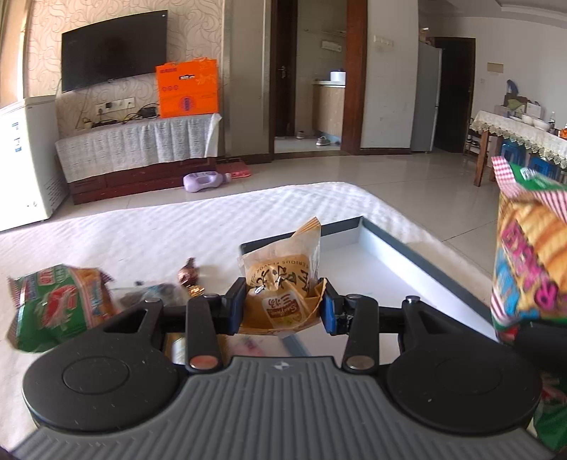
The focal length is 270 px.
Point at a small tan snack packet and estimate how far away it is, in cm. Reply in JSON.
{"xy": [284, 294], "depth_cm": 12.9}
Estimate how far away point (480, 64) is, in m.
2.742
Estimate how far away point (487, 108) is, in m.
2.921
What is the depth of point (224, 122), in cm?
208.4
